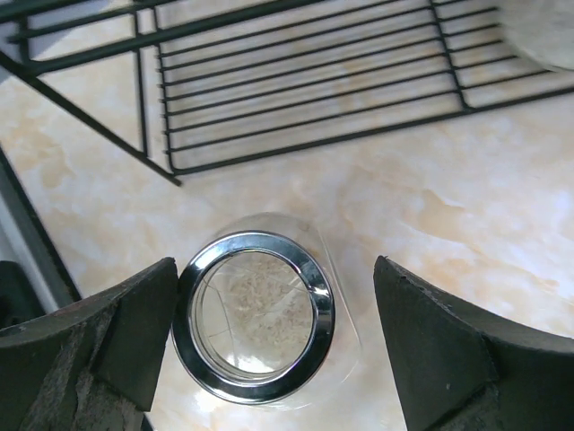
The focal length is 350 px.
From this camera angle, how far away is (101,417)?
0.084 metres

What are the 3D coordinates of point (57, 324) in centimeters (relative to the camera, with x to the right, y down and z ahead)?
(-5.3, 2.4, 8.0)

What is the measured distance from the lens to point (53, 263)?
0.889 ft

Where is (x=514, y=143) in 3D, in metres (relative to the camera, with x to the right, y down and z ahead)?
(0.158, -0.052, 0.242)

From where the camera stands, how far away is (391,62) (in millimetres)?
264

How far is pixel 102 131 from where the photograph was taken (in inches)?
7.09

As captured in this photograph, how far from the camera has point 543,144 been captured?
239 millimetres

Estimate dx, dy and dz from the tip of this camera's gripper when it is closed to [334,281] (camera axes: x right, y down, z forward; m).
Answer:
(0.036, 0.023, 0.092)

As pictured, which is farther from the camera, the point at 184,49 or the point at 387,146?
the point at 184,49

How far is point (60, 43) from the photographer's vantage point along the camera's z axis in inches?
12.38

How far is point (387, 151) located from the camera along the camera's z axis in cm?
25.3

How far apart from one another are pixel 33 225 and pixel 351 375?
10.58 inches

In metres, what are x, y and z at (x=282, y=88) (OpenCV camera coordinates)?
(-0.003, -0.101, 0.272)

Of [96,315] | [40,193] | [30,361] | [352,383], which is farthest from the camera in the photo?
[40,193]

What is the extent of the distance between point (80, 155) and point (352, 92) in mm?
224

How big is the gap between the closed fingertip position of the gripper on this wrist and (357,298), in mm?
107

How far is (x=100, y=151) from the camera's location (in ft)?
0.936

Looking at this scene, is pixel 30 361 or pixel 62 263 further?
pixel 62 263

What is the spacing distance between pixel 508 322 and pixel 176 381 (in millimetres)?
223

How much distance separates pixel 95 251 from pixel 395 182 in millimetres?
231

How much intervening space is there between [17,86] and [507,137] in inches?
15.89

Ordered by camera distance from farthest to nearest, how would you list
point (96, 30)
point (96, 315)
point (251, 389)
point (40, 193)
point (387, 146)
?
1. point (96, 30)
2. point (40, 193)
3. point (387, 146)
4. point (251, 389)
5. point (96, 315)

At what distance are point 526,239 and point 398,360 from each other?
0.165 m

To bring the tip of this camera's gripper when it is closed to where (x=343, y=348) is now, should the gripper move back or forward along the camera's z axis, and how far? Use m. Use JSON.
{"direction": "forward", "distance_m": 0.083}

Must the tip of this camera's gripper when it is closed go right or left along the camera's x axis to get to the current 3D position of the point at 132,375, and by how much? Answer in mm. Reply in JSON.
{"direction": "left", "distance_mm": 41}

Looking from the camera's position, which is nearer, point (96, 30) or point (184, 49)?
point (184, 49)

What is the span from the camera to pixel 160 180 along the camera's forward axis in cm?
27.3
